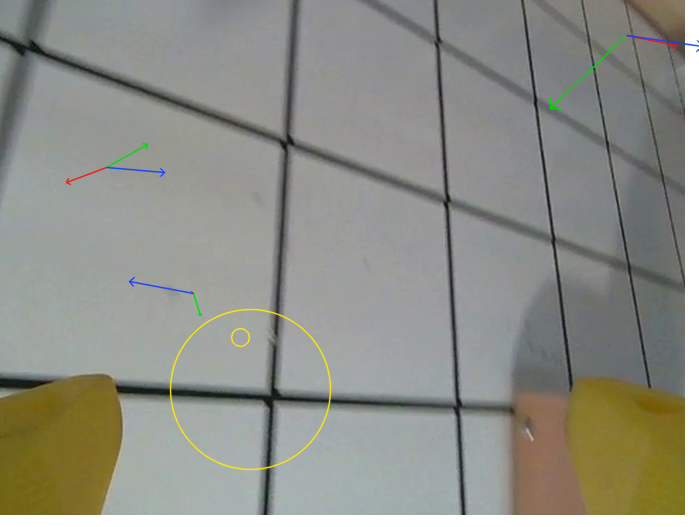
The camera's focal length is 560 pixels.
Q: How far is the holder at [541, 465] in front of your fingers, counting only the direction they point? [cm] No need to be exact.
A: 12
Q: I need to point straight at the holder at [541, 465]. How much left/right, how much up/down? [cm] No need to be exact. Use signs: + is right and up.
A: (+10, -17)
